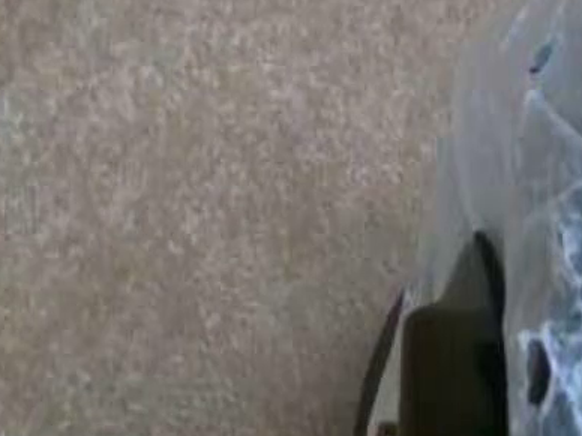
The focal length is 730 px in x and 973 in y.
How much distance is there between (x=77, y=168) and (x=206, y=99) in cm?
6.9

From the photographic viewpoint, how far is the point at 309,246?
1.248ft

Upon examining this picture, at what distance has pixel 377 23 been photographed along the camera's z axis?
41.9 centimetres

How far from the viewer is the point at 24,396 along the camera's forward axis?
1.178 feet

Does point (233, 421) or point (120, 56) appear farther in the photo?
point (120, 56)

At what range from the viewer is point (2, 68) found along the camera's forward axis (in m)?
0.411

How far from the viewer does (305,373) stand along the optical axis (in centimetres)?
36.1

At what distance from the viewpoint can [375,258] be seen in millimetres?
379

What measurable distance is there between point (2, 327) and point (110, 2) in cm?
14.1

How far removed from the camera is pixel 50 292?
374 millimetres

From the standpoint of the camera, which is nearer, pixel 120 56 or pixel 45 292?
pixel 45 292

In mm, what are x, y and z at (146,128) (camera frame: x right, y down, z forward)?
(-72, -34, 401)

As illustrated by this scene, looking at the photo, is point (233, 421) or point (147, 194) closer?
point (233, 421)

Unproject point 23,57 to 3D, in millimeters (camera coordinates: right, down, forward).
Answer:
(-133, -60, 412)

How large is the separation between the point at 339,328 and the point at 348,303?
0.037ft

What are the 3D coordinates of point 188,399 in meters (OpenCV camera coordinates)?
(-0.047, 0.065, 0.358)

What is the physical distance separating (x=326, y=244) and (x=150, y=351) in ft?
0.306

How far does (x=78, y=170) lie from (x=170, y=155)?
0.144 feet

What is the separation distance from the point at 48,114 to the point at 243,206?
0.339 feet

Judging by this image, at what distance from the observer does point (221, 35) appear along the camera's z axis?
41.7cm

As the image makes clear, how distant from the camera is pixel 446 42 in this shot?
41.6 cm
